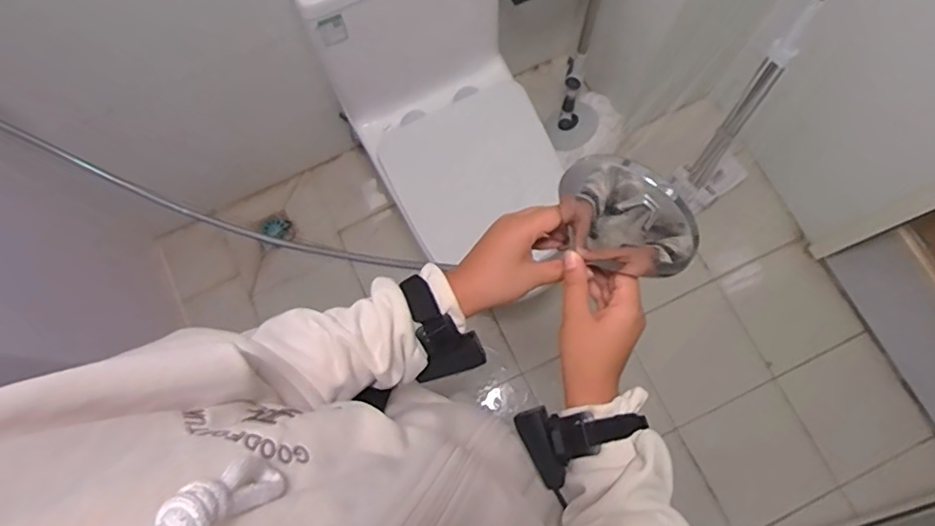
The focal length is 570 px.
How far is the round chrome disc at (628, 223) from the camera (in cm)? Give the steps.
Edges: (568, 232), (699, 232)
Actual size ≈ 11.4 cm
Apparent size = 699 − 568 = 131 px
Distance = focal length × actual size / apparent size = 570 × 11.4 / 131 = 49.6 cm
